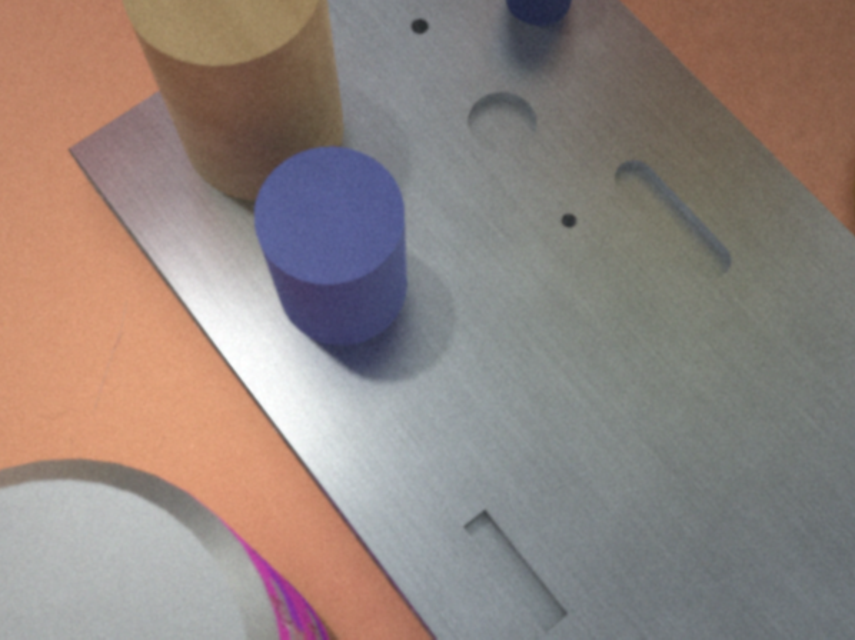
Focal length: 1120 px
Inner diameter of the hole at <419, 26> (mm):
5
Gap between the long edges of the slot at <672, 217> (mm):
11
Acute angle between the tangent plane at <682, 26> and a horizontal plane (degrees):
0
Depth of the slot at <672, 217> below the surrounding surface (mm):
4
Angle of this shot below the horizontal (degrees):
71
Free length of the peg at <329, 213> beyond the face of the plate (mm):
43
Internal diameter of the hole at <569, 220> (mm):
4
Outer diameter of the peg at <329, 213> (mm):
33
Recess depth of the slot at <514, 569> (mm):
6
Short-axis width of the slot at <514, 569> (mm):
7
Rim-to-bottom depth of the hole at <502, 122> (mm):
4
